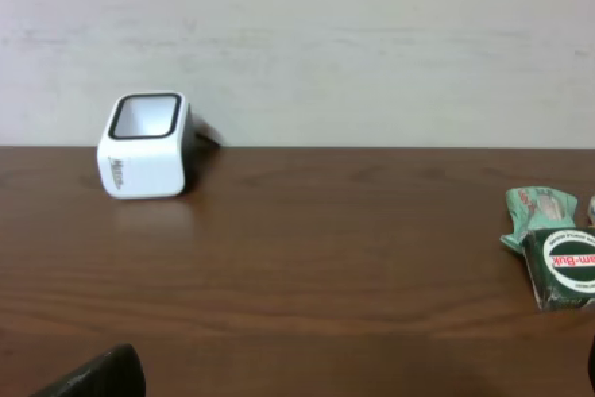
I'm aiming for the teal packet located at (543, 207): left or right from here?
right
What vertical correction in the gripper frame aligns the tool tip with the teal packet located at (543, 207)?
down by 9.6 centimeters
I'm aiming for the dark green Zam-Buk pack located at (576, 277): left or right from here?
right
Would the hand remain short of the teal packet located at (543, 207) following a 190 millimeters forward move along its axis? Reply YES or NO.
YES
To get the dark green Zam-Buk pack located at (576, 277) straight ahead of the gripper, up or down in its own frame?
down
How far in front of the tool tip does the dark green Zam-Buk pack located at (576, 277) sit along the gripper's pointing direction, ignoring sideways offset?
21.5 centimeters
